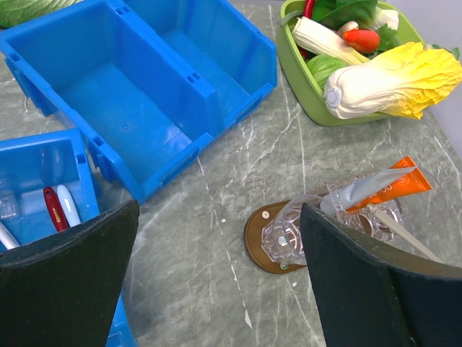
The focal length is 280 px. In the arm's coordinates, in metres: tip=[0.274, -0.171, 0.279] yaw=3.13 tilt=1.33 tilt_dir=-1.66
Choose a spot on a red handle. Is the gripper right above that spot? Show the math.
Red handle: at (53, 206)
Spot straight below the gripper: (166, 267)
Offset right in the picture: about -0.150 m
Offset up in the picture: about 0.063 m
Picture right, in the arm's axes = (cos(yaw), sin(yaw)) = (cos(3.13), sin(3.13)) = (-1.000, 0.012)
Picture up, in the arm's axes = (-sin(yaw), cos(yaw)) = (-0.012, -1.000)
Move = offset right * picture right + offset up * picture up = -0.150 * (-1.000, 0.012) + 0.063 * (-0.012, -1.000) = (0.149, -0.065) m
Goal = tip + move = (0.274, -0.171) + (0.149, -0.065) = (0.423, -0.236) m
Distance to move = sqrt(0.149^2 + (-0.065)^2) = 0.163 m
Lined up (within 0.02 m)? 0.163 >= 0.02, so no
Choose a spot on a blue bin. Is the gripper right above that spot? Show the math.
Blue bin: at (37, 162)
Spot straight below the gripper: (166, 267)
Offset right in the picture: about -0.159 m
Offset up in the picture: about 0.092 m
Picture right, in the arm's axes = (cos(yaw), sin(yaw)) = (cos(3.13), sin(3.13)) = (-1.000, 0.012)
Picture up, in the arm's axes = (-sin(yaw), cos(yaw)) = (-0.012, -1.000)
Move = offset right * picture right + offset up * picture up = -0.159 * (-1.000, 0.012) + 0.092 * (-0.012, -1.000) = (0.158, -0.094) m
Goal = tip + move = (0.274, -0.171) + (0.158, -0.094) = (0.432, -0.265) m
Distance to move = sqrt(0.158^2 + (-0.094)^2) = 0.184 m
Lined up (within 0.02 m)? 0.184 >= 0.02, so no
